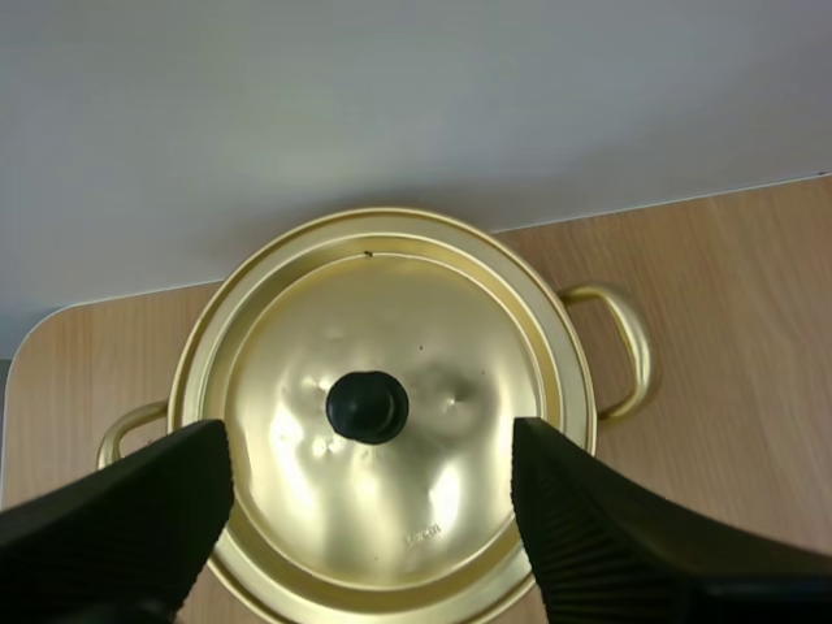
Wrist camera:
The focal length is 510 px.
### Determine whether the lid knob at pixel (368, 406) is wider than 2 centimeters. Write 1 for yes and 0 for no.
1

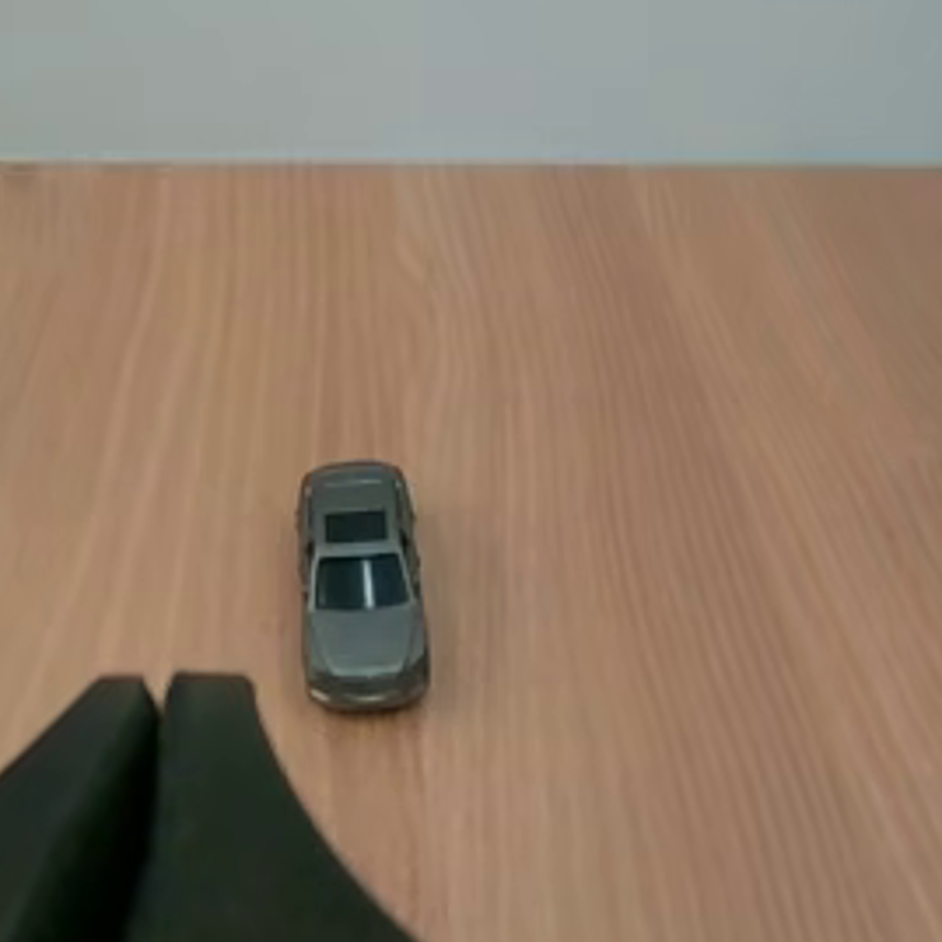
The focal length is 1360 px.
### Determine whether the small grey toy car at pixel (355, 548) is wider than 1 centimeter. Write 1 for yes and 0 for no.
1

